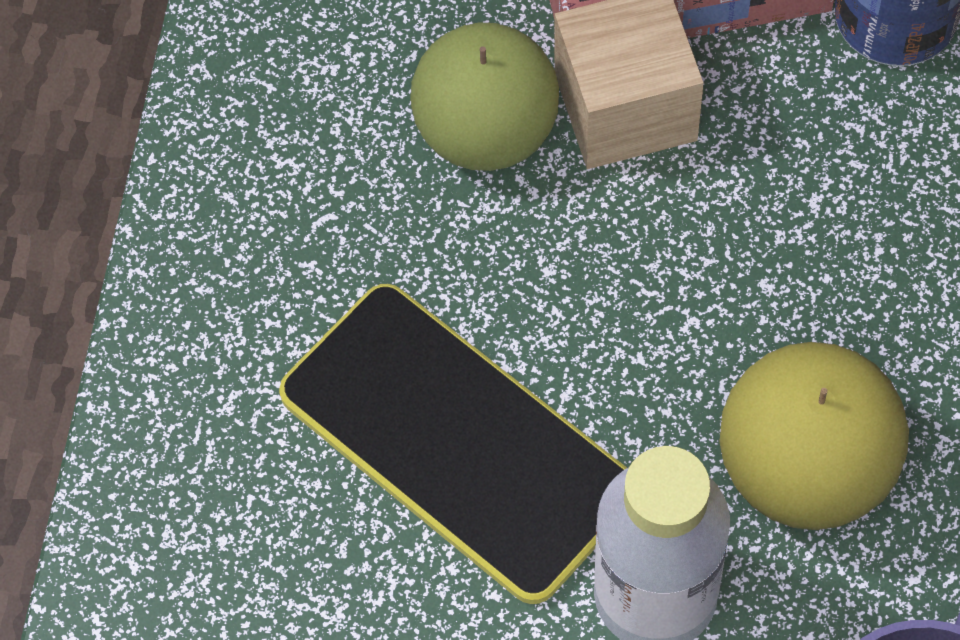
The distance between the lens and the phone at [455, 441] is 42.6 inches.
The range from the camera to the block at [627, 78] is 43.5 inches.
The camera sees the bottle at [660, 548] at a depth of 38.2 inches.
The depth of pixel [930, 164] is 44.9 inches.
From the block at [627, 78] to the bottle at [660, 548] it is 8.8 inches.
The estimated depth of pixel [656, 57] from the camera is 43.6 inches.
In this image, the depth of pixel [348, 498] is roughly 42.6 inches.
